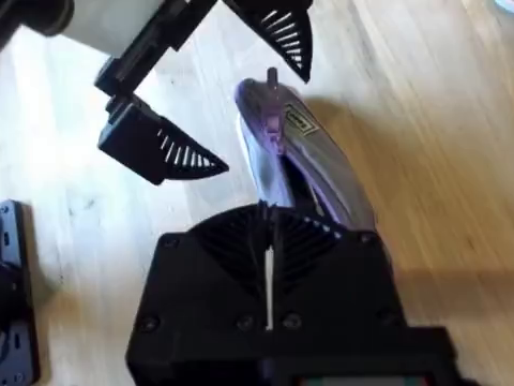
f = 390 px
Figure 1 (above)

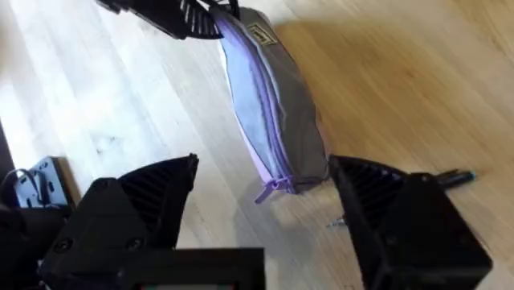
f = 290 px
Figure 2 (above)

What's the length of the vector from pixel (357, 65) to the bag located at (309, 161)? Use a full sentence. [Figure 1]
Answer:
A string stretched from pixel (357, 65) to the bag located at (309, 161) would measure 6.6 inches.
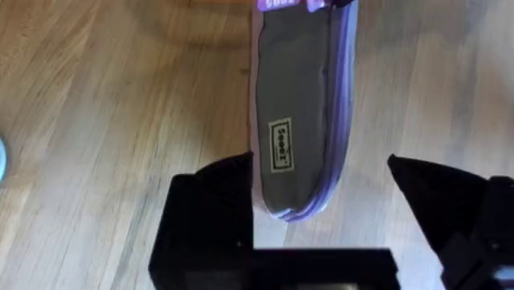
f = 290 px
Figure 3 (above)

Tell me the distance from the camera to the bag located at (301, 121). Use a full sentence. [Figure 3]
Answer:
The bag located at (301, 121) is at a depth of 7.9 inches.
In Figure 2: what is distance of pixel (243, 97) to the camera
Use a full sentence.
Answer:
The picture puts pixel (243, 97) at a depth of 10.9 inches.
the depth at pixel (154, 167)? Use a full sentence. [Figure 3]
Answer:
The z-distance from the camera to pixel (154, 167) is 10.5 inches.
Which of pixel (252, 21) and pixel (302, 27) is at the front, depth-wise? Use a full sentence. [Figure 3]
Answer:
Comparing pixel (252, 21) and pixel (302, 27), the smaller distance from the camera belongs to pixel (302, 27).
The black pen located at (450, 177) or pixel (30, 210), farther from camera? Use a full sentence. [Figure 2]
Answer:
Out of the black pen located at (450, 177) and pixel (30, 210), the one further from the camera is pixel (30, 210).
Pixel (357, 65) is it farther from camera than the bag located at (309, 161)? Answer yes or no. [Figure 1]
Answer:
Yes.
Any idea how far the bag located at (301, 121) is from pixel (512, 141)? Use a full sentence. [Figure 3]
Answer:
The Euclidean distance from the bag located at (301, 121) to pixel (512, 141) measures 9.7 inches.
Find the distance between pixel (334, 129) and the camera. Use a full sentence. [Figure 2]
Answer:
The camera's distance to pixel (334, 129) comes out to 12.8 inches.
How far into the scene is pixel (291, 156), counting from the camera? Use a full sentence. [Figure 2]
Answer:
The distance between the lens and pixel (291, 156) is 9.9 inches.
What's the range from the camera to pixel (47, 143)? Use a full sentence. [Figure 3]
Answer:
The range from the camera to pixel (47, 143) is 10.4 inches.
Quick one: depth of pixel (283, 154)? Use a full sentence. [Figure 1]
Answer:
The camera is separated from pixel (283, 154) by 11.0 inches.
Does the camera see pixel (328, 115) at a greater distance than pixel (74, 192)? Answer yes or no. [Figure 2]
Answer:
No.
